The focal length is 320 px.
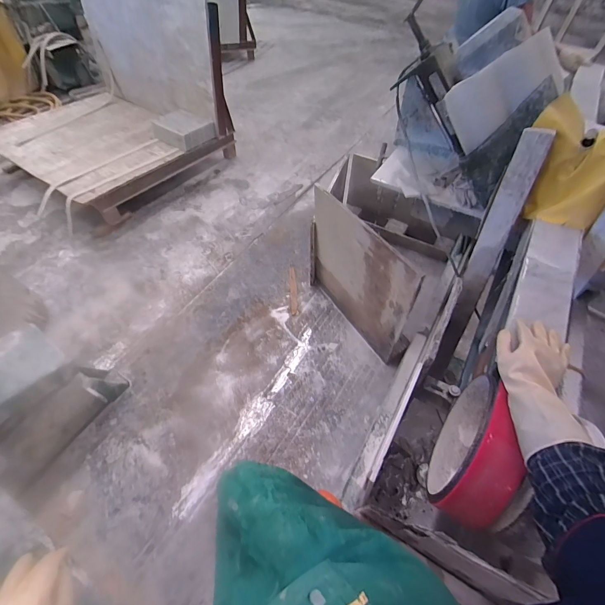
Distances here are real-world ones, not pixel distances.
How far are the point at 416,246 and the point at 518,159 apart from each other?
960 millimetres

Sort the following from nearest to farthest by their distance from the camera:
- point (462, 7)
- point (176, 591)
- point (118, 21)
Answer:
point (176, 591) < point (462, 7) < point (118, 21)

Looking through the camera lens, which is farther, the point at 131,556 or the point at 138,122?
the point at 138,122

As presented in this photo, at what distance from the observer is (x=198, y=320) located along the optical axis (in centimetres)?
152.0

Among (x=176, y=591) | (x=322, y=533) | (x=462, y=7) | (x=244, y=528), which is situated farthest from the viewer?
(x=462, y=7)

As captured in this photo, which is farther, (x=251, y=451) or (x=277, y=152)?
(x=277, y=152)

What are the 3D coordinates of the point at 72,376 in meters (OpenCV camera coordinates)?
(-0.774, 0.250, 1.072)

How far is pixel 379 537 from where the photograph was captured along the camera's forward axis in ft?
1.556

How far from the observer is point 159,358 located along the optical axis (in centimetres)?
143.5

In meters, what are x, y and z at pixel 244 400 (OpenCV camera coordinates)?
(-0.235, 0.398, 1.296)

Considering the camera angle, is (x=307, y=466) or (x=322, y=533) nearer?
(x=322, y=533)

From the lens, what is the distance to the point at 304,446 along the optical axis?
1.203 m

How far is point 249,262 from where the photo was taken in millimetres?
1754

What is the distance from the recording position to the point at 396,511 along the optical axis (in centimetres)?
107.6

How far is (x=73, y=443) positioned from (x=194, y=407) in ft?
1.443

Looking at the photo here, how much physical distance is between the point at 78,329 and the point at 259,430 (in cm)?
99.1

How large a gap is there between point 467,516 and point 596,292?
0.815m

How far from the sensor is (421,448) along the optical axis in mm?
1200

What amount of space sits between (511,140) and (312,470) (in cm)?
115.8

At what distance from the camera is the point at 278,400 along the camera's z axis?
1311 millimetres

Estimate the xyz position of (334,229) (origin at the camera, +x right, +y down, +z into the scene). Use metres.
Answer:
(0.124, -0.279, 1.219)

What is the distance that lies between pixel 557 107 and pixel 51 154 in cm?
239.2

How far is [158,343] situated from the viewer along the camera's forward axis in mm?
1474
